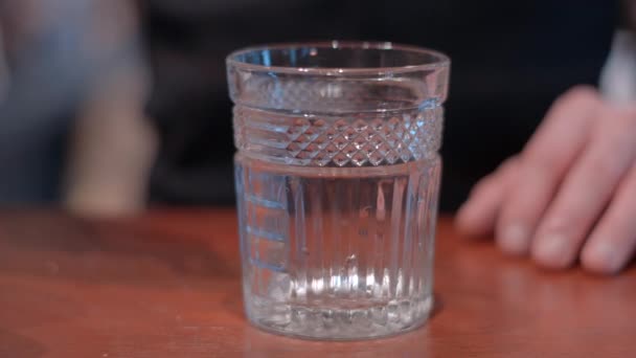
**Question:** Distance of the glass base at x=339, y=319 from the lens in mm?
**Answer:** 519

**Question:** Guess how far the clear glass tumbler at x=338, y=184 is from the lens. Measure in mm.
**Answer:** 520

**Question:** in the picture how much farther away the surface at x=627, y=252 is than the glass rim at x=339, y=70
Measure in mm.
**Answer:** 99

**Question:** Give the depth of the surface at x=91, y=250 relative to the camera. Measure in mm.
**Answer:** 643

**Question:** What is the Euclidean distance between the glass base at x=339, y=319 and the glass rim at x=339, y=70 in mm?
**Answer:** 94

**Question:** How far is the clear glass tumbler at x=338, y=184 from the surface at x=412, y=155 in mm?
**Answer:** 31

